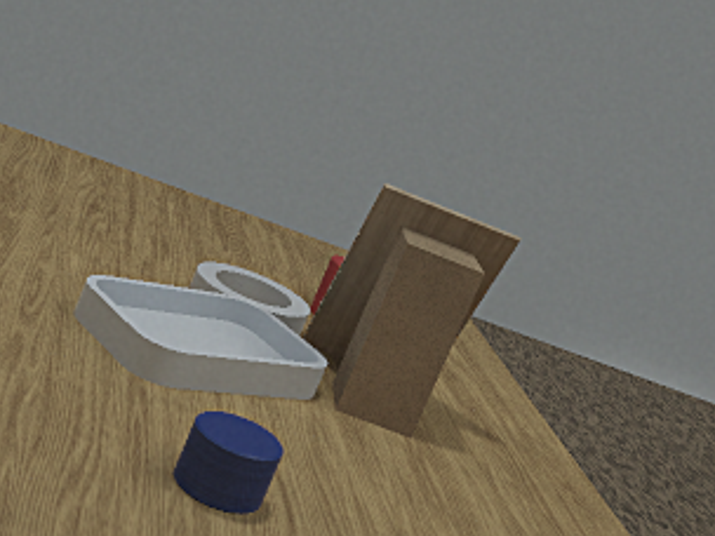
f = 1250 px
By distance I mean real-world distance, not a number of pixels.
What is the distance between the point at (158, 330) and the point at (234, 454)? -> ~267 mm
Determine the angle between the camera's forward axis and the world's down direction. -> ~78°
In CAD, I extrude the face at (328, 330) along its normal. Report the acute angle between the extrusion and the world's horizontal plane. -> ~28°
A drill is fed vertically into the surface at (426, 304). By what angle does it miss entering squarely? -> ~90°
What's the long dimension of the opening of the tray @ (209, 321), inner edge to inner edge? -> ~170 mm
